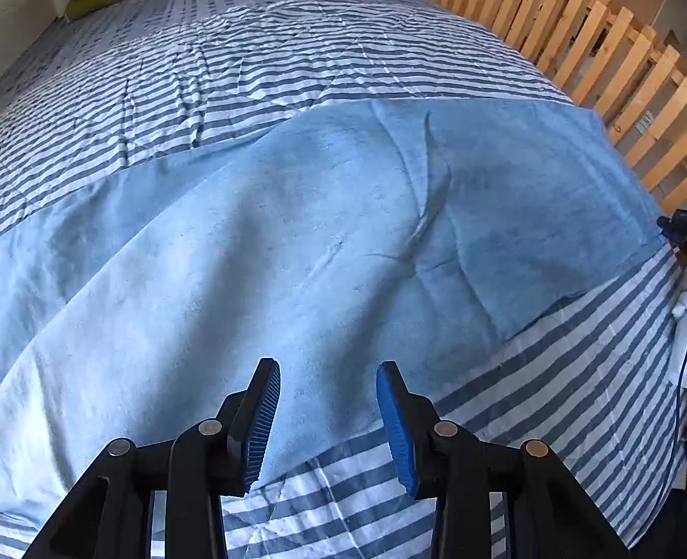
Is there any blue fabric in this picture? Yes, there is.
Farther one, the striped bed cover at (223, 64) or the spot at pixel (296, 469)? Answer in a sentence. Checking the striped bed cover at (223, 64) against the spot at pixel (296, 469), the farther from the camera turns out to be the striped bed cover at (223, 64).
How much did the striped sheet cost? I can't tell the price of the sheet from a photo.
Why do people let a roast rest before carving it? Resting helps the meat hold on to its juices when it's cut.
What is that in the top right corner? It's a slatted wooden rail.
